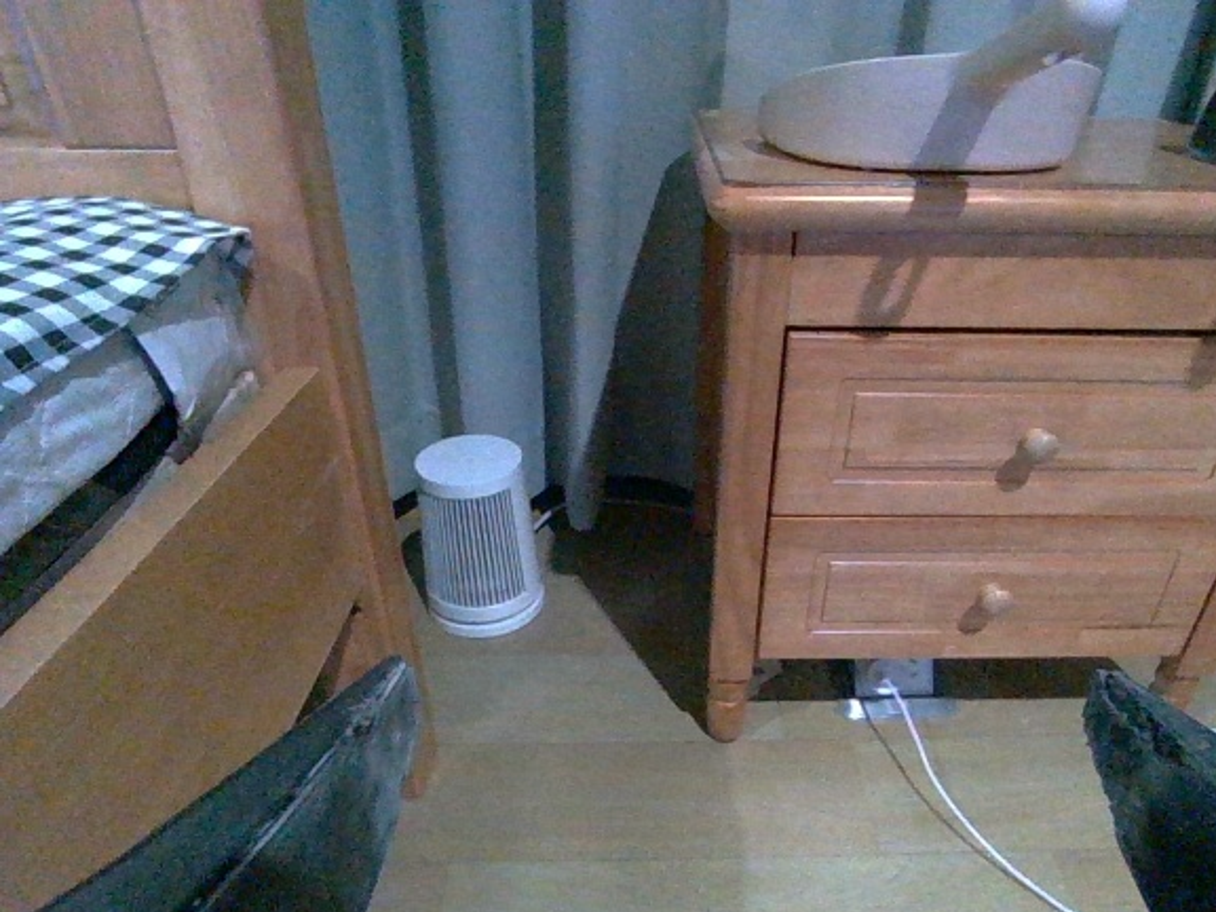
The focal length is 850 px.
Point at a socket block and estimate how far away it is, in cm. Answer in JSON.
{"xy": [898, 680], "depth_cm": 85.9}
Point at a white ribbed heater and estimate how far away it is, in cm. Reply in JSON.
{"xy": [480, 535], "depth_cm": 86.5}
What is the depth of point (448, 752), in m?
0.783
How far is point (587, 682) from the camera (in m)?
0.867
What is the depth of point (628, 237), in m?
0.910
